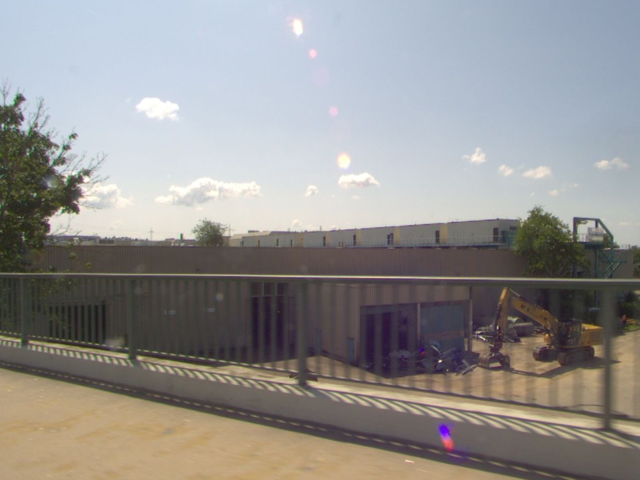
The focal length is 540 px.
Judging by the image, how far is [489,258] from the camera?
65.2 meters

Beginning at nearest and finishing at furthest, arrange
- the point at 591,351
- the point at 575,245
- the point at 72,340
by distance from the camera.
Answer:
the point at 72,340 < the point at 591,351 < the point at 575,245

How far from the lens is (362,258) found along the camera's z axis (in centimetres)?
5668

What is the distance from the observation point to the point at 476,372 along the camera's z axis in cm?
3958

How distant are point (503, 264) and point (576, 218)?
13601mm

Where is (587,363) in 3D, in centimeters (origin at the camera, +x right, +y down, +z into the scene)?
(2243, 991, 4290)

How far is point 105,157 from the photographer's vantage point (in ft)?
68.6

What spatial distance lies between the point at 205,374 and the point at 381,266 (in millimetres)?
24074

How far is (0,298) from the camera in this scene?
27.4 ft

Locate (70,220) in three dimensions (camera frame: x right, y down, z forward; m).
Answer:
(-8.22, -0.60, 19.35)

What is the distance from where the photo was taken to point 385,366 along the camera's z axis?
1643 inches

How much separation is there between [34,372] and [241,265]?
4400 cm

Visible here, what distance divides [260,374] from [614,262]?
192ft

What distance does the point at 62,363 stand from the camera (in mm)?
6814

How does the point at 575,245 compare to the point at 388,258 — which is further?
the point at 575,245

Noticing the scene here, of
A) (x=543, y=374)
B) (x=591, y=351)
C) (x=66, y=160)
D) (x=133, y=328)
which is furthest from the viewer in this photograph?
(x=591, y=351)

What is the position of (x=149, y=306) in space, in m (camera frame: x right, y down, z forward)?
(-1.77, 0.68, 5.97)

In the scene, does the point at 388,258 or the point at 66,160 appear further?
the point at 388,258

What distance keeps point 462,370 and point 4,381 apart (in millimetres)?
37471

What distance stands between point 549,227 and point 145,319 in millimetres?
65466

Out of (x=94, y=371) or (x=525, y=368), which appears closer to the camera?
(x=94, y=371)

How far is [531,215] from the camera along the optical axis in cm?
6549

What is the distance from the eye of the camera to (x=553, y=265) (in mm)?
61758
